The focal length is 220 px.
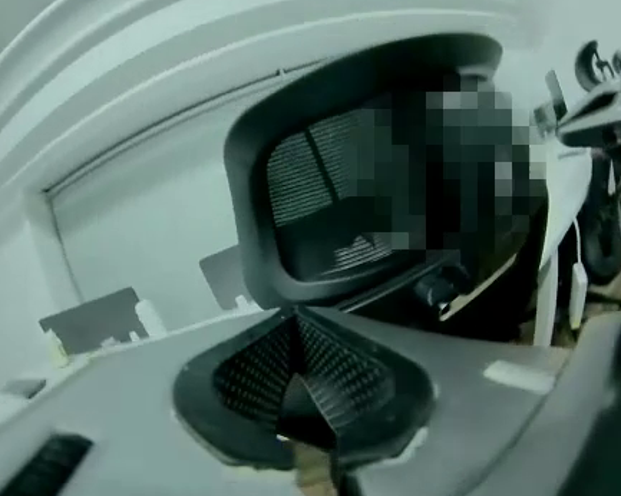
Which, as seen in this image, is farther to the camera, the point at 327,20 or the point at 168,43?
the point at 327,20

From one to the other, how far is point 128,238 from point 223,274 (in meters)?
0.681

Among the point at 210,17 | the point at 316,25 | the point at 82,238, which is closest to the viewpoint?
the point at 210,17

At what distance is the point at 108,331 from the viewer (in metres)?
0.733

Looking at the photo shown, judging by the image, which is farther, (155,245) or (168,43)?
(155,245)

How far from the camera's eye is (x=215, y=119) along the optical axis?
929 millimetres

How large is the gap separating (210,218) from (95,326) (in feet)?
2.545

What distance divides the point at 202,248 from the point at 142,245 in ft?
1.150

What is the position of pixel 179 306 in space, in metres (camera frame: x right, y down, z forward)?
(-0.696, 0.341, 1.062)

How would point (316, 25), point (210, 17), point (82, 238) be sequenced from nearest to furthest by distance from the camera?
1. point (210, 17)
2. point (316, 25)
3. point (82, 238)

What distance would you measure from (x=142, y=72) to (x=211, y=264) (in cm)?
98.0

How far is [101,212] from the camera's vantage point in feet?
2.926

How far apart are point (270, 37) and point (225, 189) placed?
804mm

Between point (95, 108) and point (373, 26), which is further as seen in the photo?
point (373, 26)

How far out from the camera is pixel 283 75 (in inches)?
36.31

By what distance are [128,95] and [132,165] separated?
0.381m

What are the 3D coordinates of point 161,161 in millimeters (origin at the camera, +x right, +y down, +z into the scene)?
(-784, -436, 914)

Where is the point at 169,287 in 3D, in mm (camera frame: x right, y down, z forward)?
(-745, 239, 1036)

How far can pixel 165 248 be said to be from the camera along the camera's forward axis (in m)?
0.999

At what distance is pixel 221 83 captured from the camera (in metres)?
0.833

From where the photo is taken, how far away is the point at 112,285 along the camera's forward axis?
971mm

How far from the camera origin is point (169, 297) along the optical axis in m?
1.044

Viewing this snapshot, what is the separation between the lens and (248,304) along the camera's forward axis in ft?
2.758
